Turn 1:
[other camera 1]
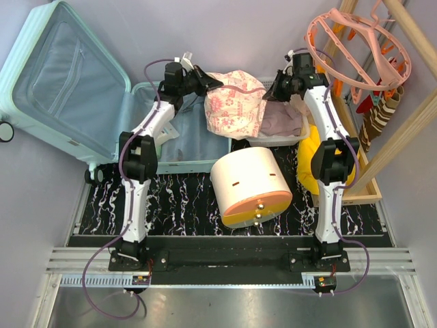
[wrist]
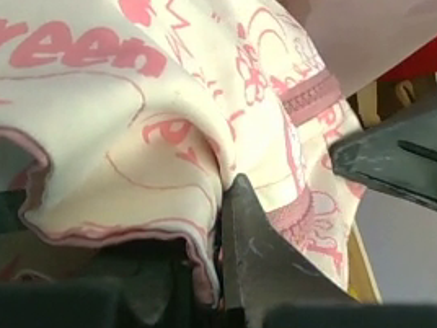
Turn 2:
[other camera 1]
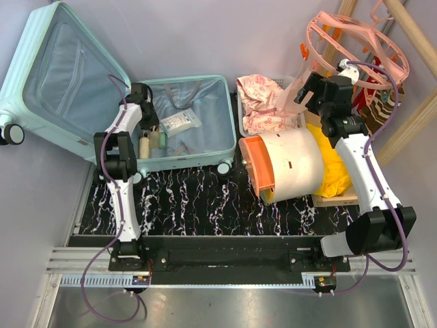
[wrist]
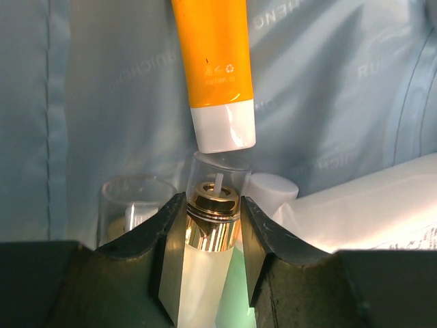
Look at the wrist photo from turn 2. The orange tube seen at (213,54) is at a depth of 4.9 in.
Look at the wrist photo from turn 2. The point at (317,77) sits 5.7 in from the camera.
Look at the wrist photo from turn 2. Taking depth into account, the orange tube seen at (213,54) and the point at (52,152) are 4.3 in apart.
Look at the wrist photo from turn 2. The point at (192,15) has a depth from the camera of 4.7 in.
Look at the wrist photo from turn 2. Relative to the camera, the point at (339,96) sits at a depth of 5.8 in.
